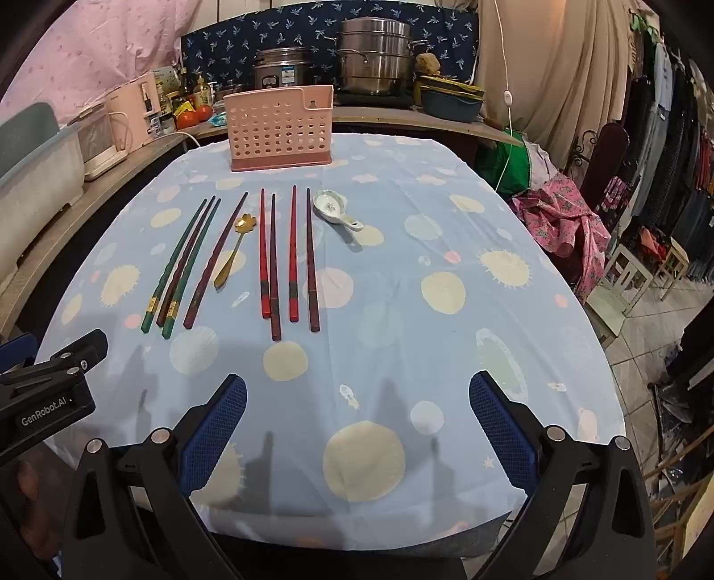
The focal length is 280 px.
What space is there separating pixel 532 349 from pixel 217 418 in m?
0.246

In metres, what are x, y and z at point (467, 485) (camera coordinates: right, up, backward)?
(0.071, -0.121, -0.140)

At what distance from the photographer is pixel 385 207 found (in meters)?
0.345

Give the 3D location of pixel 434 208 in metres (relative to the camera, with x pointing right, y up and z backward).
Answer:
(0.103, 0.124, -0.353)

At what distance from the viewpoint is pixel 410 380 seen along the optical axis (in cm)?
19.2

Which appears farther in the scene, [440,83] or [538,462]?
[440,83]

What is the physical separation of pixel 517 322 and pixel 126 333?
380 millimetres

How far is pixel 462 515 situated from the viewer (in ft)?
0.415

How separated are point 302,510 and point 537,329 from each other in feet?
0.816

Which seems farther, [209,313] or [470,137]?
[470,137]

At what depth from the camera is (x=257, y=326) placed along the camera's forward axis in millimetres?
217

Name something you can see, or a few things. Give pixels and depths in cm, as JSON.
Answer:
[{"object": "white ceramic spoon", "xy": [336, 212], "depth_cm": 32.9}, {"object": "gold spoon", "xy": [232, 257], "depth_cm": 27.3}, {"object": "pink perforated utensil holder", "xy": [279, 132], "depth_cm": 39.3}]

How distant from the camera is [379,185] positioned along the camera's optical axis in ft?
1.274

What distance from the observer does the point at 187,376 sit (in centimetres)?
18.0

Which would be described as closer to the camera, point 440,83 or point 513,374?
point 513,374

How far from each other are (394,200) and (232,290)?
0.787 feet

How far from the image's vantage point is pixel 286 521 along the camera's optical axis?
12.2 cm

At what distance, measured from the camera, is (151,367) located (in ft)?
0.590
